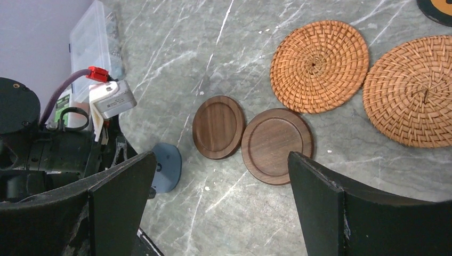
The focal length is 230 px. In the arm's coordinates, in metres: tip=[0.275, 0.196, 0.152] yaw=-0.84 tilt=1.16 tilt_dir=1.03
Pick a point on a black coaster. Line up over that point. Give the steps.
Black coaster: at (435, 12)
Where the gripper would land: (295, 163)
Error right in the image ≈ 0.139 m
Error up in the image ≈ 0.131 m
Image right, in the arm's axes = (cos(yaw), sin(yaw)) = (cos(-0.84), sin(-0.84)) = (0.667, -0.745)
Image up, in the arm's axes = (-sin(yaw), cos(yaw)) = (0.745, 0.667)
Move = error right × image right + error up × image up = 0.139 × (0.667, -0.745) + 0.131 × (0.745, 0.667) = (0.190, -0.016) m
Target = tip + move = (0.275, 0.196) + (0.190, -0.016) = (0.465, 0.180) m
Distance to move = √(0.190² + (-0.016)²) = 0.191 m
Lined up before moving (within 0.02 m)? 0.191 ≥ 0.02, so no
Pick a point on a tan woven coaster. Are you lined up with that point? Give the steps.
Tan woven coaster: at (319, 68)
Where the gripper would land: (295, 163)
Error right in the image ≈ 0.036 m
Error up in the image ≈ 0.103 m
Image right, in the arm's axes = (cos(yaw), sin(yaw)) = (cos(-0.84), sin(-0.84)) = (0.667, -0.745)
Image up, in the arm's axes = (-sin(yaw), cos(yaw)) = (0.745, 0.667)
Move = error right × image right + error up × image up = 0.036 × (0.667, -0.745) + 0.103 × (0.745, 0.667) = (0.101, 0.042) m
Target = tip + move = (0.275, 0.196) + (0.101, 0.042) = (0.376, 0.238) m
Distance to move = √(0.101² + 0.042²) = 0.109 m
Lined up (within 0.02 m)? 0.109 ≥ 0.02, so no
